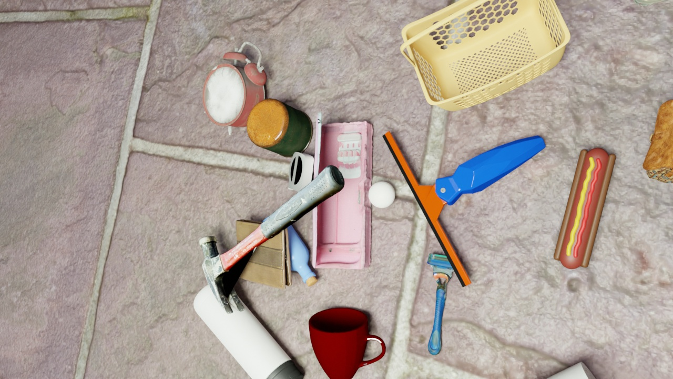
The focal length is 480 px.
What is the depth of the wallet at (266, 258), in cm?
77.5
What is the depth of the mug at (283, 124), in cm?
81.0
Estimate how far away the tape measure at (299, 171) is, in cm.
79.4
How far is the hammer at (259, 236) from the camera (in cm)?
71.9
